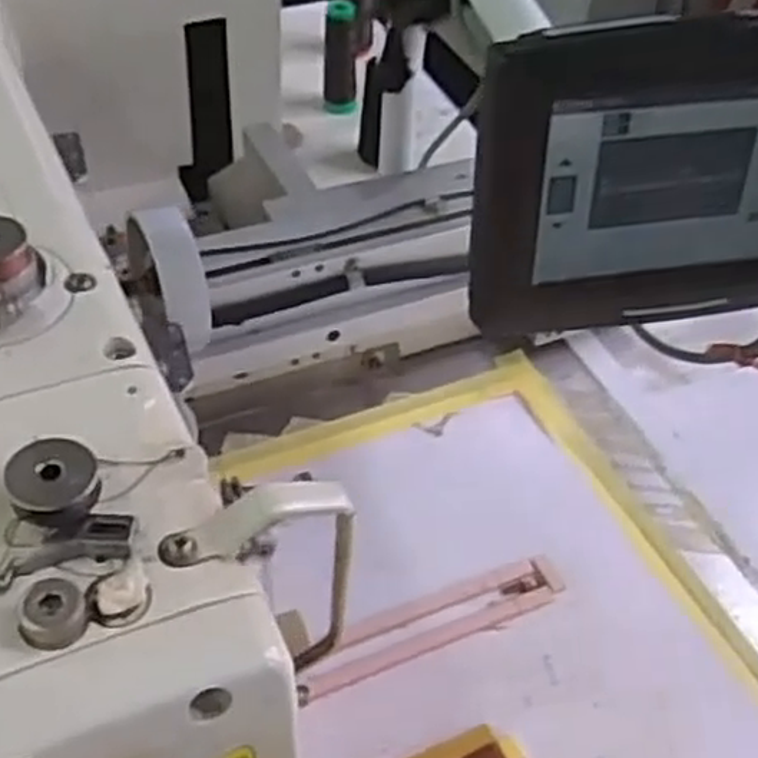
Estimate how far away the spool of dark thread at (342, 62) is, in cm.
107.4
